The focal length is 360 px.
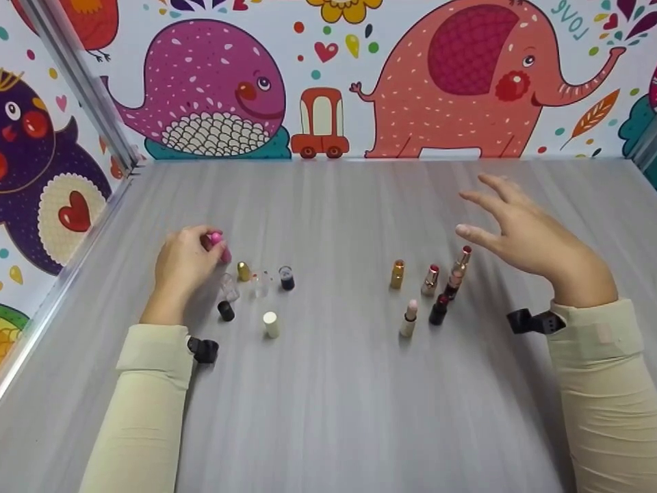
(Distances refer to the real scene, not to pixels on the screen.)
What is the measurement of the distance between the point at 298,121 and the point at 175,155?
32.1 cm

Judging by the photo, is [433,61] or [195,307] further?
[433,61]

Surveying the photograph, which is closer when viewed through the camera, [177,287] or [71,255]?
[177,287]

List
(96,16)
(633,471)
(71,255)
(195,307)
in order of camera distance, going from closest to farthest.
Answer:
(633,471) < (195,307) < (96,16) < (71,255)

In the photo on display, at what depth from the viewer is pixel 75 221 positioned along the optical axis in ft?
2.44

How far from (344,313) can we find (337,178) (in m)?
0.33

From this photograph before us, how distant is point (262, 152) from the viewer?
0.86m

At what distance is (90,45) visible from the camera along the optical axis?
691 mm

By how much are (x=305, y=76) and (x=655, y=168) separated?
797 millimetres

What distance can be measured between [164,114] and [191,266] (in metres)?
0.47

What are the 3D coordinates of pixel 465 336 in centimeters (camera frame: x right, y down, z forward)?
(20.8, 13.6, 53.5)

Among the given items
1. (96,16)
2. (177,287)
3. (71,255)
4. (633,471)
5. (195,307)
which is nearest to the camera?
(633,471)

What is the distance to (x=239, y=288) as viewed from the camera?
60.6 cm

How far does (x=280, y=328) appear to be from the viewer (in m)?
0.56

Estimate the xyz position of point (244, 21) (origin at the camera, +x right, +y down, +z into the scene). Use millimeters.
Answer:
(-153, -410, 651)

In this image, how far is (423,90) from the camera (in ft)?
2.38

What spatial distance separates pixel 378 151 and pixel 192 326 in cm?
55.6

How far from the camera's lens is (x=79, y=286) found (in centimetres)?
62.7

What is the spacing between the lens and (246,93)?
2.465 feet

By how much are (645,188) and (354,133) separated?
0.61m

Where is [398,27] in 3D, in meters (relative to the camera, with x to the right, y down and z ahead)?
(0.128, -0.399, 0.641)

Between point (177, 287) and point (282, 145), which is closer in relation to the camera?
point (177, 287)

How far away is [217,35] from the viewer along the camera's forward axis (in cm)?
66.9
